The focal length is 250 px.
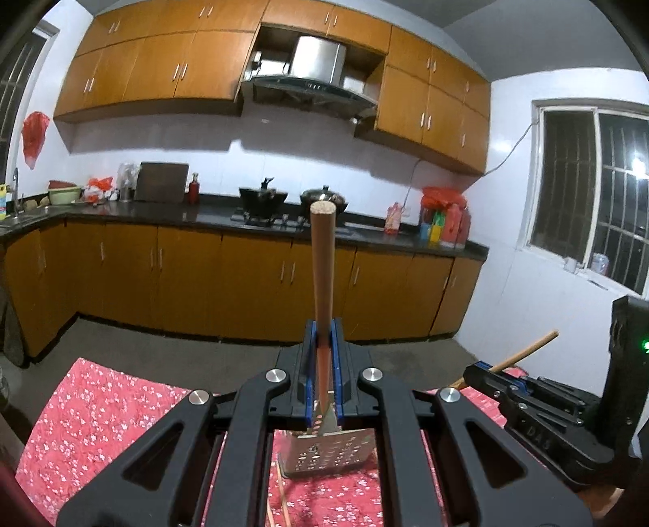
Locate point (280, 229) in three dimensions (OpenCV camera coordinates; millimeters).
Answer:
(-230, -184, 1321)

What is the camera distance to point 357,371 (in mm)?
82

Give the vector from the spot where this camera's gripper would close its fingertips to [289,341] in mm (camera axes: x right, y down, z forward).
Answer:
(-219, 469, 1415)

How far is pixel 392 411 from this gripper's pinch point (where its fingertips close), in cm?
7.3

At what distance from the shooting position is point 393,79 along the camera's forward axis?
1338 mm

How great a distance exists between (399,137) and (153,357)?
2.094 m

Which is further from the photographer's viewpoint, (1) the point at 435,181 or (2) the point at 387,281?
(1) the point at 435,181

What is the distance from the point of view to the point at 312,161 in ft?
5.753

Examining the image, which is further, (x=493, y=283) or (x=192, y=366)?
(x=493, y=283)

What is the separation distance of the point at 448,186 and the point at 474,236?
55.7 cm

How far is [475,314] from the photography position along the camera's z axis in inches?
70.53

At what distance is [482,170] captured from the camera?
1736 mm

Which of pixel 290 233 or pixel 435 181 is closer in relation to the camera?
pixel 290 233

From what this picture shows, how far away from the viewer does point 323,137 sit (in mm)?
1717

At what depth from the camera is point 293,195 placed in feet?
5.892

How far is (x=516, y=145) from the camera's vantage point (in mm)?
1389

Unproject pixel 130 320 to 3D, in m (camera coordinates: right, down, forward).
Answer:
(-1.236, 0.367, 1.217)

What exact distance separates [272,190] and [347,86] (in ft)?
3.657

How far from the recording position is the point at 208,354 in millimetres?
1300

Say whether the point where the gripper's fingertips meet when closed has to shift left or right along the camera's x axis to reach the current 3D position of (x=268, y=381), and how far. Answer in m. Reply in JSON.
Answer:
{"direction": "left", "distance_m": 0.018}

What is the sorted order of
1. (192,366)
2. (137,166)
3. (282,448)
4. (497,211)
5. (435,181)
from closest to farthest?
(282,448)
(192,366)
(137,166)
(497,211)
(435,181)

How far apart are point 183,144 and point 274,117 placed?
701mm

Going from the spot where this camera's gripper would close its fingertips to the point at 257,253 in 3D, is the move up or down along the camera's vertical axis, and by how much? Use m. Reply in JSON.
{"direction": "up", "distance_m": 0.086}

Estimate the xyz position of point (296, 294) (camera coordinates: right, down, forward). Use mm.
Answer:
(-157, 182, 1438)

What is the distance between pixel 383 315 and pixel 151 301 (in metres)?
1.498

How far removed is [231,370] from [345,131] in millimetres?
1825

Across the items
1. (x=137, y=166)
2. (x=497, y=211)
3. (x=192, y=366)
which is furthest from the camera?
(x=497, y=211)
